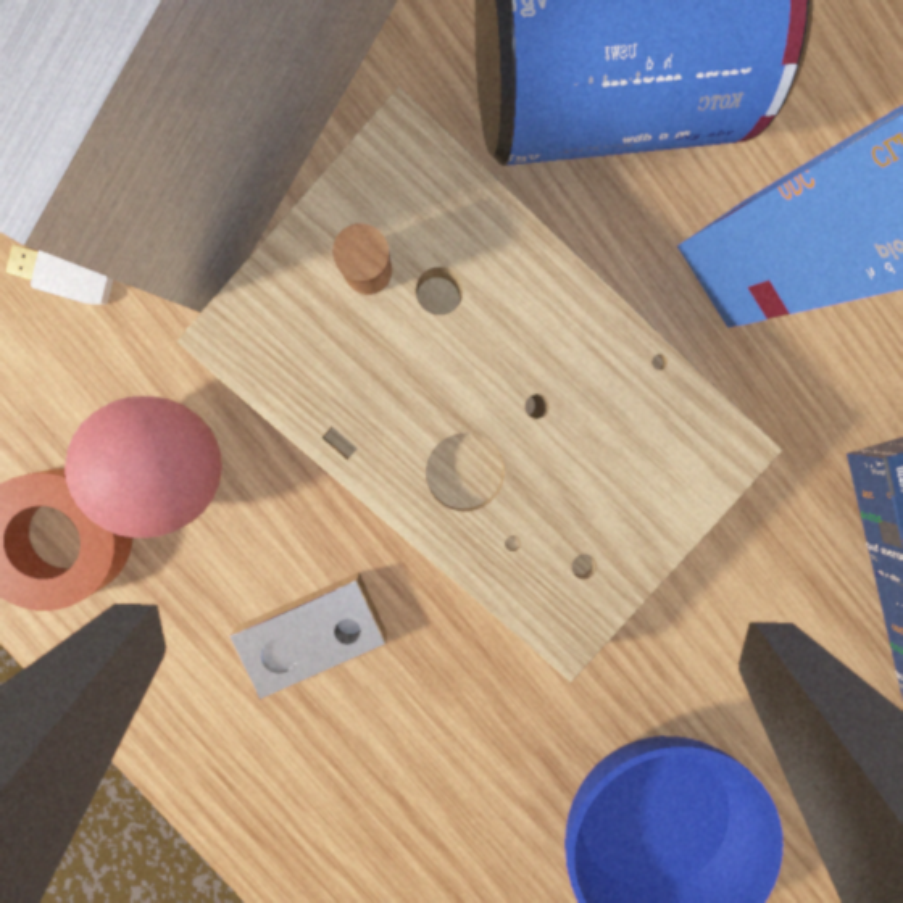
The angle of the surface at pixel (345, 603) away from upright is 90 deg.
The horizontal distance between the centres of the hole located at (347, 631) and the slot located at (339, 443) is 9 cm.
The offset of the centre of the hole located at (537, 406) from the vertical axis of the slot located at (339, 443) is 8 cm.
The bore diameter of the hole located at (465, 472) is 3 cm.
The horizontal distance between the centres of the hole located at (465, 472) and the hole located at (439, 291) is 7 cm.
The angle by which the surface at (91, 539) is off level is 0 deg.
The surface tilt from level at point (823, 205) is 90 deg.
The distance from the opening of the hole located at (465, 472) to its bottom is 1 cm.
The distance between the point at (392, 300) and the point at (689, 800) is 27 cm.
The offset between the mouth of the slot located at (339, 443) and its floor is 1 cm.
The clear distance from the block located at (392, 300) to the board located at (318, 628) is 3 cm.
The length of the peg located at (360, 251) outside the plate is 3 cm.
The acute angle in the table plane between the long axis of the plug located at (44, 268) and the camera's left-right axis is 16 deg.
